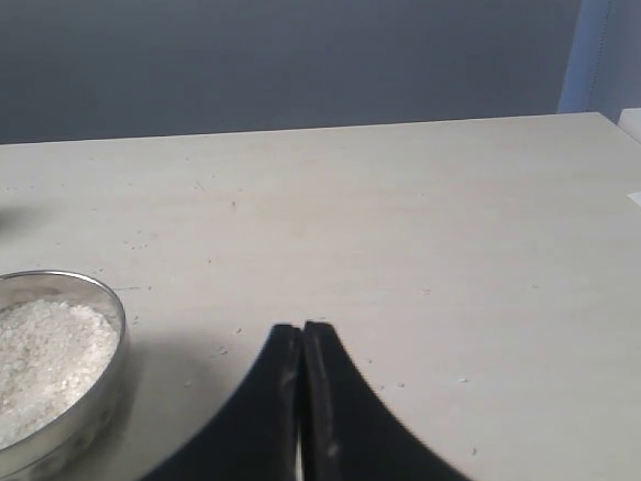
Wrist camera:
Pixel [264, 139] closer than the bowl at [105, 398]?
no
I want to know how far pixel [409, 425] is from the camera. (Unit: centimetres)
31.8 centimetres
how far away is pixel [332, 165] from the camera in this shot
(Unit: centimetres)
58.5 centimetres
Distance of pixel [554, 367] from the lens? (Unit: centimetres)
34.9 centimetres
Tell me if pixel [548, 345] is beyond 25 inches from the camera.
no
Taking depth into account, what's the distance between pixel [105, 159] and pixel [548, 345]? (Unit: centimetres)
50.0 centimetres
